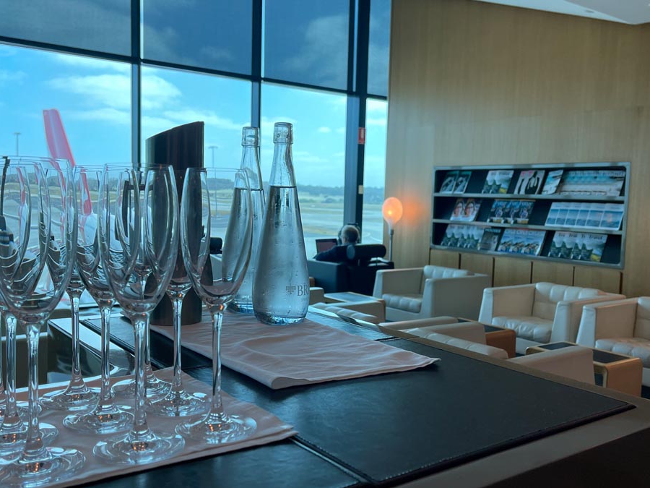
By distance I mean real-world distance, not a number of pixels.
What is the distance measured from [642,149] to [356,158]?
451 cm

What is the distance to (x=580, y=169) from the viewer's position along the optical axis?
638 cm

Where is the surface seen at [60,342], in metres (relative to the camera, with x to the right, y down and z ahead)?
(-0.54, 0.20, 1.30)

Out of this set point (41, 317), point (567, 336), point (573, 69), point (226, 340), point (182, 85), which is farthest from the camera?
point (182, 85)

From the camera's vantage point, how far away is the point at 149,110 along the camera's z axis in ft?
24.6

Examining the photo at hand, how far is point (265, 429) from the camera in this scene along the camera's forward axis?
0.70 metres

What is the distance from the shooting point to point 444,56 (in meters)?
7.98

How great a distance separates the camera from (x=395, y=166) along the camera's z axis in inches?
341

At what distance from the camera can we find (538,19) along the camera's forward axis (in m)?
6.67

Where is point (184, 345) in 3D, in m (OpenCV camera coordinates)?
(-0.24, 0.17, 1.08)

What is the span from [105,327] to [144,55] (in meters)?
7.37

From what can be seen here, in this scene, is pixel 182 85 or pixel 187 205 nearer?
pixel 187 205

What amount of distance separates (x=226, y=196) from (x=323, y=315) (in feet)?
2.56

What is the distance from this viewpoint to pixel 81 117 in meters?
7.16

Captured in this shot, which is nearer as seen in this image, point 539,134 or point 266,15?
point 539,134

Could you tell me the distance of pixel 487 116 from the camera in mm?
7283

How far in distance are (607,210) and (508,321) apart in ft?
5.93

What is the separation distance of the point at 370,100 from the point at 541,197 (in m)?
3.81

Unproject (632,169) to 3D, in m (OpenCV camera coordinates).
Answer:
(2.86, -0.69, 5.79)

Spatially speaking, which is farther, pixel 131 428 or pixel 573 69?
pixel 573 69

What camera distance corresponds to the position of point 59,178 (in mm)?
609

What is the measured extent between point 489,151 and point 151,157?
6576 millimetres

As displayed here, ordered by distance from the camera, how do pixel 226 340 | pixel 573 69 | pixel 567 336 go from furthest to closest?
pixel 573 69, pixel 567 336, pixel 226 340
